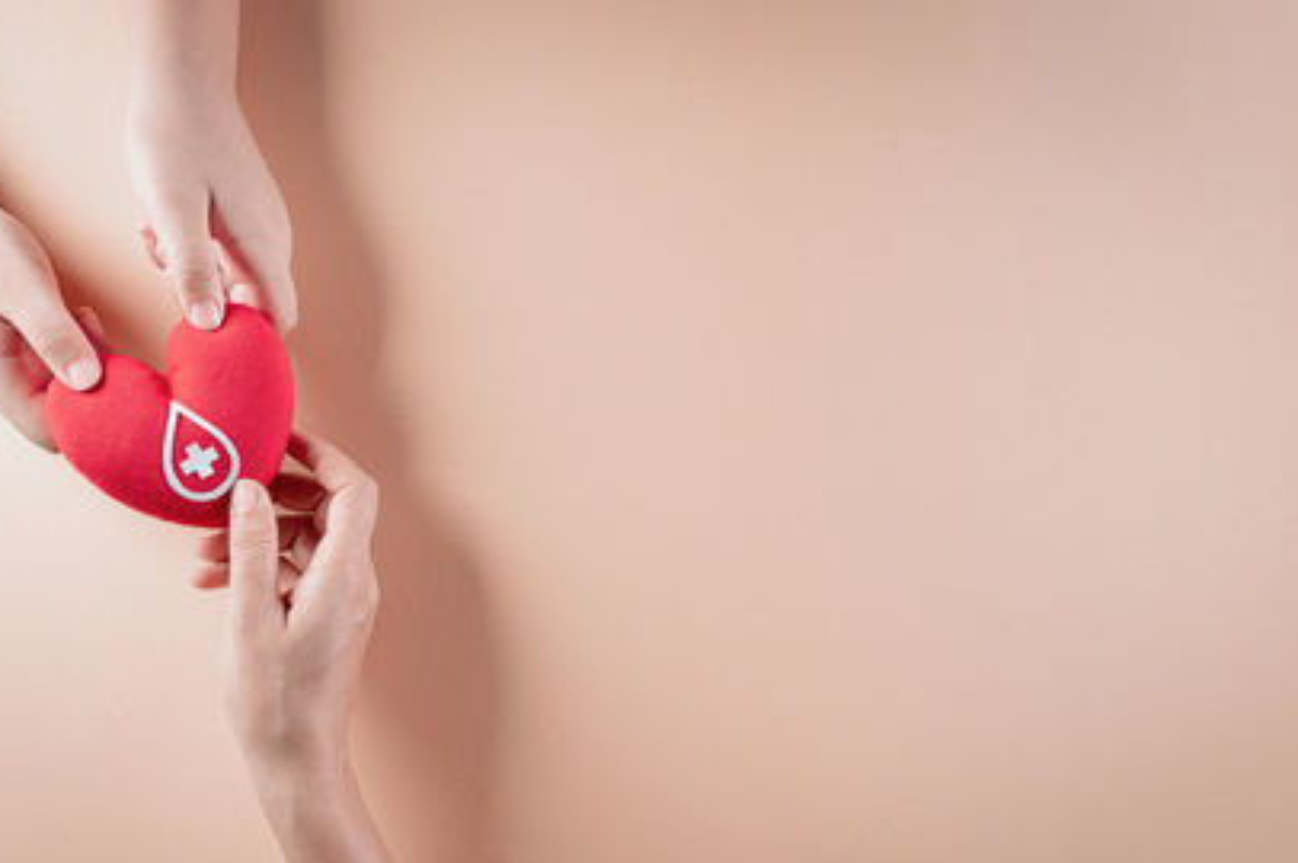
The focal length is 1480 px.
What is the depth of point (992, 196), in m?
0.690
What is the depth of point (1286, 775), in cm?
71.6
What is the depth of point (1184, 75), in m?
0.678
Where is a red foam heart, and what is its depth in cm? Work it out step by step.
Location: (183, 420)
Endpoints: (75, 465), (289, 375)
Size in pixels = sqrt((289 - 75)^2 + (465 - 375)^2) = 232 px
Real size ≈ 9.8 cm
Distance = focal length * real size / size in pixels = 1480 * 9.8 / 232 = 62.5 cm
